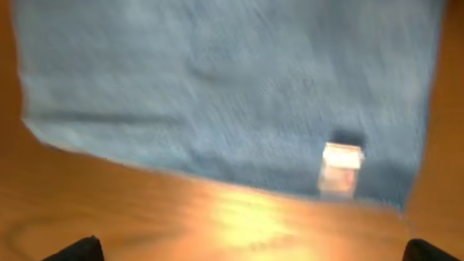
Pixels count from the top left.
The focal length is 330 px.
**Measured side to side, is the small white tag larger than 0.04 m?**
No.

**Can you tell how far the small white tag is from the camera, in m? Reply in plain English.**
Maybe 0.209 m.

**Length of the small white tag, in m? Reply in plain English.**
Probably 0.036 m.

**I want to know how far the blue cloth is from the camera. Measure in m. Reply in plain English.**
Depth: 0.220 m.

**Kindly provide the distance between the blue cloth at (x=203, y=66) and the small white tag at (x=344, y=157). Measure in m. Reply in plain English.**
Somewhere around 0.110 m.

